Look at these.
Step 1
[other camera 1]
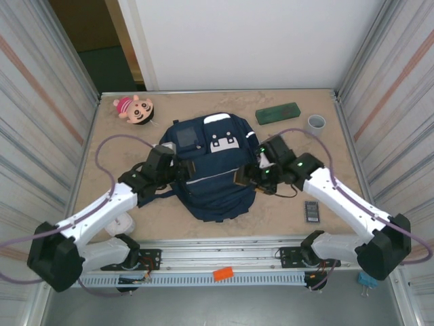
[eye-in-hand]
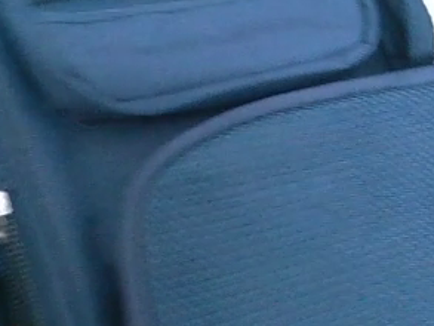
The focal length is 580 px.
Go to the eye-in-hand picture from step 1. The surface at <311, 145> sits 16.5 centimeters from the camera.
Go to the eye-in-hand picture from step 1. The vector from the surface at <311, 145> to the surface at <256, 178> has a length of 2.0 centimeters.
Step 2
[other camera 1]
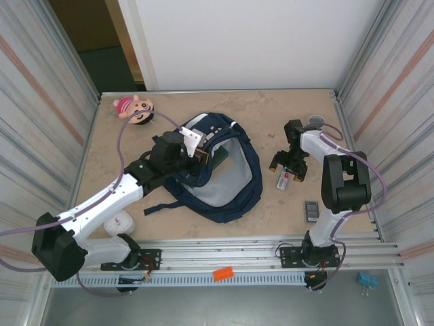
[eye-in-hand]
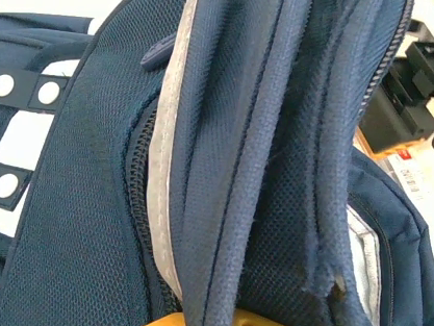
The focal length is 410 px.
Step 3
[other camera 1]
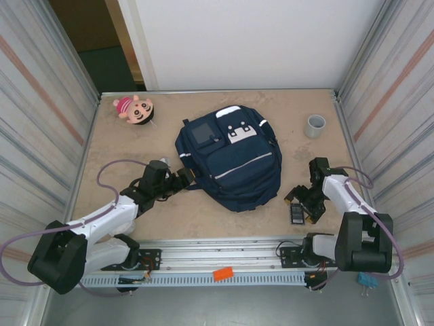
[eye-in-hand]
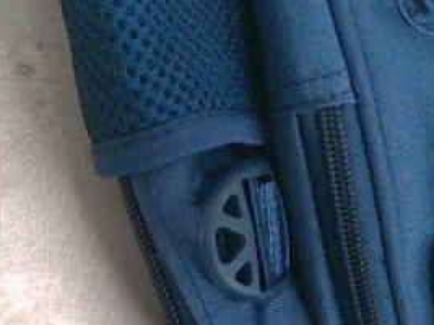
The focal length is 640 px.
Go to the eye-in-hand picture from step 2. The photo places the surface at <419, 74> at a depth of 29.2 centimeters.
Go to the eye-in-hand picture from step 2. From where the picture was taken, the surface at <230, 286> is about 6.7 centimeters away.
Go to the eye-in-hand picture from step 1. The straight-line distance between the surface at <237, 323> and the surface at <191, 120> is 5.9 centimeters.
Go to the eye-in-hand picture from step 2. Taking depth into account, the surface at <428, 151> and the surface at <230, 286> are 42.7 centimeters apart.
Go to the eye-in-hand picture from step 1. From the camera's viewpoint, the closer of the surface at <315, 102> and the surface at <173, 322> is the surface at <173, 322>.
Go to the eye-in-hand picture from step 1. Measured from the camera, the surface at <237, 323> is 14.6 centimeters away.
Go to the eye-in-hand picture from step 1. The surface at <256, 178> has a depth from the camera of 15.7 centimeters.
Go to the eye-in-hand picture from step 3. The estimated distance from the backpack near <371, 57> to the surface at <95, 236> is 8.2 centimeters.
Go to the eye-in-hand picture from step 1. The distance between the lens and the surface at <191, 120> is 16.9 centimeters.
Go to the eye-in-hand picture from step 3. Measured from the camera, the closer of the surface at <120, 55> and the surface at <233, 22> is the surface at <120, 55>.
